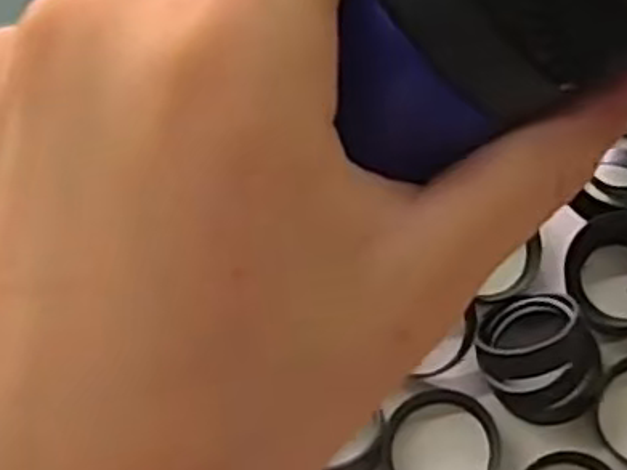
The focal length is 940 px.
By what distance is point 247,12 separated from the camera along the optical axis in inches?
4.73

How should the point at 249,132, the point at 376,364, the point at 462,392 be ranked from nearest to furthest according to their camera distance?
the point at 249,132 < the point at 376,364 < the point at 462,392

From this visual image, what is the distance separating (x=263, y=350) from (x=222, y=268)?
0.045ft

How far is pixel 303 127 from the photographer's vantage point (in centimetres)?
12.4

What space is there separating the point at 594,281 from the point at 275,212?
281 millimetres

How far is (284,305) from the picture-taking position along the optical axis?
5.12 inches

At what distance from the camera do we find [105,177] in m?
0.125

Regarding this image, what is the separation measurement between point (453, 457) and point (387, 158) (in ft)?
0.765

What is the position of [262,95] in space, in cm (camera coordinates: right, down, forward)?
(-0.6, -1.7, 12.0)

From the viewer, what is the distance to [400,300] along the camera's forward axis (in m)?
0.141

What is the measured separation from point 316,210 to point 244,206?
11 millimetres

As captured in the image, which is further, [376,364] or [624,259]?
[624,259]

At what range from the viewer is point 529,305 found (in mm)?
360

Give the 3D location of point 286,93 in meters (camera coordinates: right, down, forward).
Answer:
(-0.003, -0.018, 0.122)

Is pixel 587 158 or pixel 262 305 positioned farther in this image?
pixel 587 158

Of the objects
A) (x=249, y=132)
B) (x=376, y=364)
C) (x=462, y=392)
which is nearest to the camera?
(x=249, y=132)

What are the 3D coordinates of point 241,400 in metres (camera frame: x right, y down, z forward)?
(-0.009, 0.022, 0.129)

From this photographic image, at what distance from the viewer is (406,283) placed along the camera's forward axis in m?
0.141

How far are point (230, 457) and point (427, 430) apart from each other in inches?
9.42

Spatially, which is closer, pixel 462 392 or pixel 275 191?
pixel 275 191

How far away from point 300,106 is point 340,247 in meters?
0.021

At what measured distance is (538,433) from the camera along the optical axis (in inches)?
13.81

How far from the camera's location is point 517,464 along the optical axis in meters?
0.348
